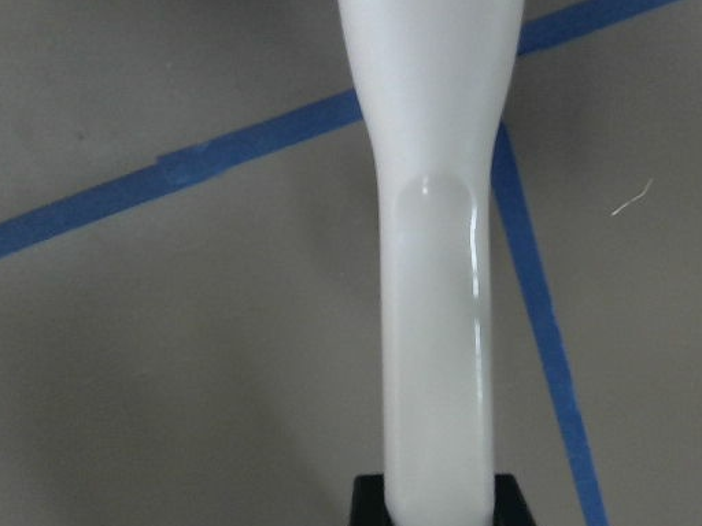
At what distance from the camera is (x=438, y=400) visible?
13.2 cm

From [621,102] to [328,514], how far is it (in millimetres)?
190

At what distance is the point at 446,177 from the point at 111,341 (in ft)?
0.45

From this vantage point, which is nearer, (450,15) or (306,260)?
(450,15)

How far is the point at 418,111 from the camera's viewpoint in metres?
0.14

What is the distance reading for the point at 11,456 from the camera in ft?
0.75

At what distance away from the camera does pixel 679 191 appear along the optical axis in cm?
22.2

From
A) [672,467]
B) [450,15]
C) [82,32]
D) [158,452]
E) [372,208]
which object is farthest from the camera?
[672,467]

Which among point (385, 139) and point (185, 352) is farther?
point (185, 352)

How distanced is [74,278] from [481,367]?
0.14 m

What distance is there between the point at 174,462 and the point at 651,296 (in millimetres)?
190

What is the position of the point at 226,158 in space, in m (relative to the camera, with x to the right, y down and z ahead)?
(-0.038, -0.032, 0.200)

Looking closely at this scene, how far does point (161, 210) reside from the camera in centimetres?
20.4

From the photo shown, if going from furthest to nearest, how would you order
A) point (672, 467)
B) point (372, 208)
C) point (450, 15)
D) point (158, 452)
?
point (672, 467), point (158, 452), point (372, 208), point (450, 15)

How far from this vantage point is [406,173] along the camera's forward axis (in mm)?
137

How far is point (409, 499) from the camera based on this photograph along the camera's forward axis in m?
0.13

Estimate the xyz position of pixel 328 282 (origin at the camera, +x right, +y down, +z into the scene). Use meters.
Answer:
(-0.008, 0.007, 0.219)

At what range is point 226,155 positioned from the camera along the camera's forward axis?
20.0 cm

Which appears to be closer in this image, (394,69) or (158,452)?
(394,69)

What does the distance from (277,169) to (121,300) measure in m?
0.07

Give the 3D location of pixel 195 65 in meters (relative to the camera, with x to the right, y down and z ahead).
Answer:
(-0.045, -0.058, 0.190)

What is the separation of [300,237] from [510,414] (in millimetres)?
109

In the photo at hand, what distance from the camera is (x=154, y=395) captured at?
226mm
